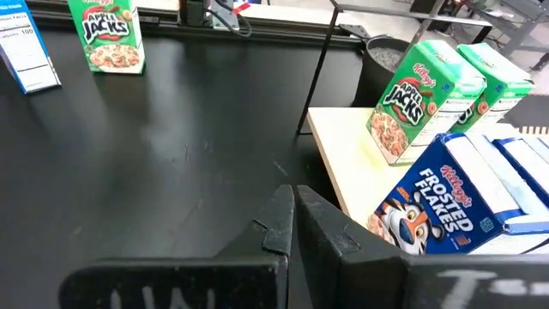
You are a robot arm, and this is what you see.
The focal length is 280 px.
> Depth estimate for the surface at (311, 227), please. (Unit: millimetres) A rough figure will do.
77
> Which one is closer up, the surface at (194, 68) or the surface at (364, 284)?
surface at (364, 284)
> depth from camera for the surface at (422, 215)
(Unit: millimetres) A rough figure will do.
208
> Quick one: depth of the surface at (19, 147) in millimetres? A rough figure will do.
319
> Estimate the distance from the camera to the surface at (354, 41). (Unit: millimetres) A rough figure will do.
615
> Let me know the depth of the surface at (228, 136). (Unit: millimetres) A rough figure will do.
386
